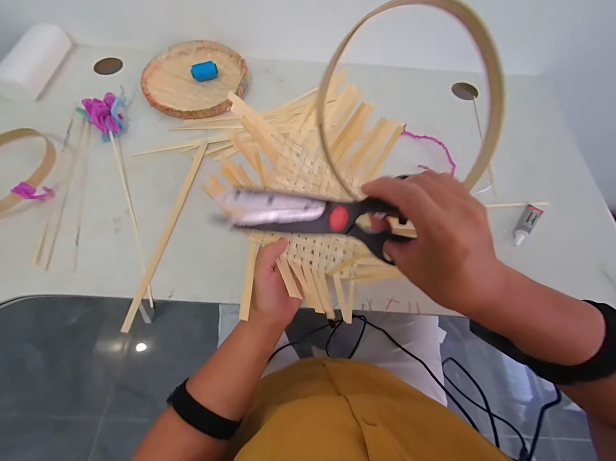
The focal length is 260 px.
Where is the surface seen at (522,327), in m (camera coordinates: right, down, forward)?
(0.183, 0.083, 0.225)

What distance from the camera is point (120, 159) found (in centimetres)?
47.7

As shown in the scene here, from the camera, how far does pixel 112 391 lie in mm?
940

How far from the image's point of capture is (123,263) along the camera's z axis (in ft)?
1.315

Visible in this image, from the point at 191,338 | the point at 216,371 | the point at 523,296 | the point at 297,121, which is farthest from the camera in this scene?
the point at 191,338

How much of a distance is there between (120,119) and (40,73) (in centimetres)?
21.2

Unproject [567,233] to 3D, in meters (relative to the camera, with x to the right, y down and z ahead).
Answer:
(0.439, 0.005, 0.446)

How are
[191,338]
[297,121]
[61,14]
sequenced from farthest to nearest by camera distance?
[191,338], [61,14], [297,121]

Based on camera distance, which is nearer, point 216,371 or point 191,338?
point 216,371

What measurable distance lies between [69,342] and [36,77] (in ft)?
3.132

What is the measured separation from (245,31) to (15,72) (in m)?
0.693

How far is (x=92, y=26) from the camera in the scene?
743 mm

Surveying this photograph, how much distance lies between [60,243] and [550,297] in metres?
0.620

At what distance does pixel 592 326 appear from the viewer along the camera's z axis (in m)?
0.221

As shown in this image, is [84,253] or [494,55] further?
[84,253]

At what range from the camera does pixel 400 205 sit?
188 mm

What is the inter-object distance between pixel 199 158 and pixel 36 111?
35.5cm

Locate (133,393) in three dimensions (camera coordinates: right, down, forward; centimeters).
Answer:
(-64.4, 60.3, 97.3)

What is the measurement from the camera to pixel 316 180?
15.59 inches

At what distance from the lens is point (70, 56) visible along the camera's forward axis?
0.569 meters

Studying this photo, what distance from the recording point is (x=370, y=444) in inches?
8.77

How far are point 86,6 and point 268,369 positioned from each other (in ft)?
3.473
